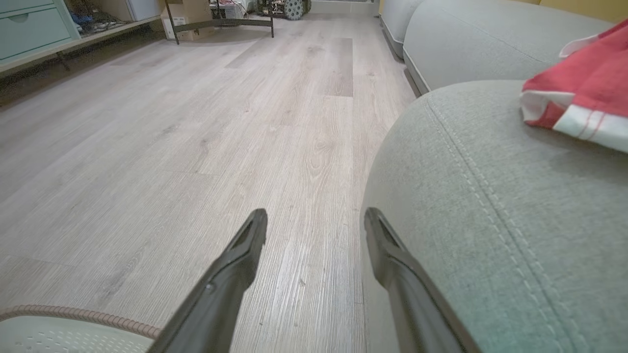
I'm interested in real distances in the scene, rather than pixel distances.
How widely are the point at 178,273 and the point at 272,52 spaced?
159.9 cm

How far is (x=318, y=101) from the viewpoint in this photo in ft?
3.602

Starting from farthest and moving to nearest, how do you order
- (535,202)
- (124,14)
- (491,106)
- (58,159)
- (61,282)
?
(124,14) > (58,159) > (61,282) > (491,106) > (535,202)

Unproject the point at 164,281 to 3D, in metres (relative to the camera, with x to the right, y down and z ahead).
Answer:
(-0.287, 0.201, 0.470)

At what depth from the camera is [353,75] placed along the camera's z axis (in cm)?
136.0

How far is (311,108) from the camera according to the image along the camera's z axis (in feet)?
3.442

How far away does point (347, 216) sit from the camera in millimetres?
594

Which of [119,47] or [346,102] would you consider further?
[119,47]

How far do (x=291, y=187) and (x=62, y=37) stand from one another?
1548mm

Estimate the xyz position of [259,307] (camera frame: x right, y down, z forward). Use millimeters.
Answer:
(-97, 232, 437)

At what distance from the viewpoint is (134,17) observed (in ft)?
5.388

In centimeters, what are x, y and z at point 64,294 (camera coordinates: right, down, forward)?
(-47.1, 22.1, 44.5)

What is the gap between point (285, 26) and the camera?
241.6 cm

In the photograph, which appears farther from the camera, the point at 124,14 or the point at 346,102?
the point at 124,14

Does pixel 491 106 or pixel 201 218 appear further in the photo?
pixel 201 218

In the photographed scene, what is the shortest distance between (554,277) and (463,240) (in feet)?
0.154

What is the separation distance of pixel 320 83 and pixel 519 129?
45.82 inches

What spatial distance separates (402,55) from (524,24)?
1012mm

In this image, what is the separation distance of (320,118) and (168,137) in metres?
0.558

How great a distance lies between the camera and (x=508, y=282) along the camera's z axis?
12.5 cm

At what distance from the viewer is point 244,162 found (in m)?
0.752

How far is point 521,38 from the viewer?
52.3 cm

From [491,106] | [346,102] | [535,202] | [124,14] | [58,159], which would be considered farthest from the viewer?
[124,14]
